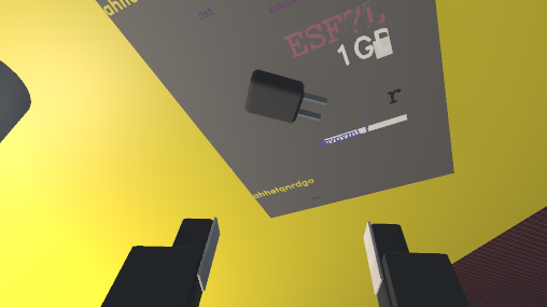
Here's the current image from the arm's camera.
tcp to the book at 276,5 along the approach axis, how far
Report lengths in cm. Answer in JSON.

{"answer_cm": 9.5}

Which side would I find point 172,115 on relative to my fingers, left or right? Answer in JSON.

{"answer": "left"}

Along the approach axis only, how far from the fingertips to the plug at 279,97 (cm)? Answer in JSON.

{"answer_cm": 8.3}

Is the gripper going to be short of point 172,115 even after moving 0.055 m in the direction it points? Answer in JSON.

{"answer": true}

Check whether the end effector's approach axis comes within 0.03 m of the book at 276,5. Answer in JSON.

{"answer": false}

